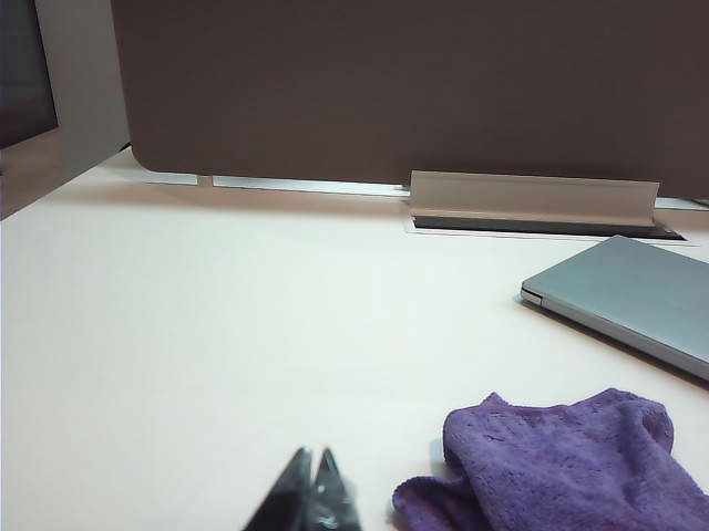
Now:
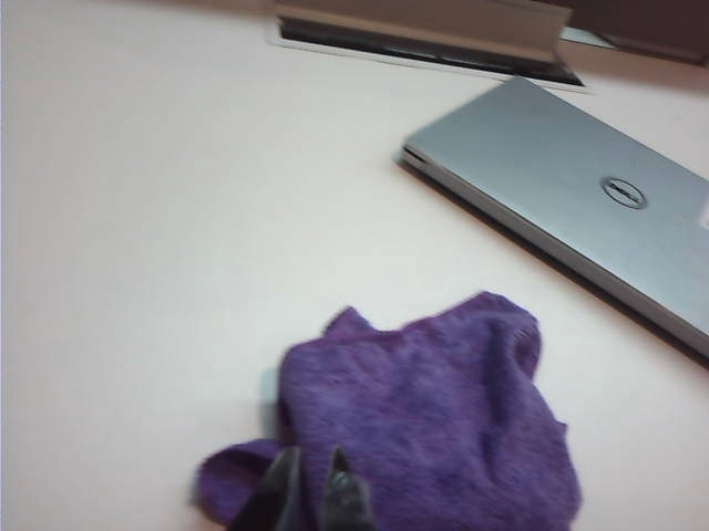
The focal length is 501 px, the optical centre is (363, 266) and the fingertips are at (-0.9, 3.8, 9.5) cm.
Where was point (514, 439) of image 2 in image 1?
[653, 486]
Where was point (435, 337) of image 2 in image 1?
[572, 421]
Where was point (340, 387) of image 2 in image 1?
[494, 442]
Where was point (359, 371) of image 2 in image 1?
[508, 433]
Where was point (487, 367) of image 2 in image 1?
[622, 440]
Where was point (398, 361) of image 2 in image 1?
[540, 434]
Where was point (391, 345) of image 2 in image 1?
[533, 421]
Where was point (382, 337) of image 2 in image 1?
[524, 412]
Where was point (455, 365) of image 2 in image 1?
[593, 439]
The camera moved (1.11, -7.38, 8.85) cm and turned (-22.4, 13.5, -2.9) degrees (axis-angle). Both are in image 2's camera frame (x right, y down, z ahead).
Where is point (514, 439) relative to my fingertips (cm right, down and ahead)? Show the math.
Match in image 1: (653, 486)
Lens distortion: small
With the camera's turn undone = (653, 486) rotated by (22.4, -13.5, 2.9) degrees = (490, 276)
Shift in y = 276 − 439 = -163 px
Pixels from centre = 276 − 266 = 10 px
Depth = (focal length × move down − pixels from centre × move ahead) / shift = (501 × (-7.38) − 10 × 8.85) / (-163) = (-3697.38 − 88.5) / (-163) = -3785.88 / (-163) = 23.2 cm
Right of the camera = (x − centre x) × depth / focal length = (514 − 363) × 23.2 / 501 = 7.0 cm
Down from the camera = (y − centre y) × depth / focal length = (439 − 266) × 23.2 / 501 = 8.0 cm
From the fingertips = (right, down, depth) − fingertips = (7.0, 8.0, 23.2) − (-0.9, 3.8, 9.5) = (7.9, 4.2, 13.7) cm
Is that point where the fingertips would close? no
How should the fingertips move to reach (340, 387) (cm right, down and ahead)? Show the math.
Match in image 1: (494, 442)
Lens distortion: small
With the camera's turn undone = (494, 442) rotated by (22.4, -13.5, 2.9) degrees = (364, 239)
Shift in y = 239 − 387 = -148 px
Pixels from centre = 239 − 266 = -27 px
Depth = (focal length × move down − pixels from centre × move ahead) / shift = (501 × (-7.38) − (-27) × 8.85) / (-148) = (-3697.38 − (-238.95)) / (-148) = -3458.43 / (-148) = 23.4 cm
Right of the camera = (x − centre x) × depth / focal length = (340 − 363) × 23.4 / 501 = -1.1 cm
Down from the camera = (y − centre y) × depth / focal length = (387 − 266) × 23.4 / 501 = 5.7 cm
From the fingertips = (right, down, depth) − fingertips = (-1.1, 5.7, 23.4) − (-0.9, 3.8, 9.5) = (-0.2, 1.9, 13.9) cm
Is that point where the fingertips would close? no
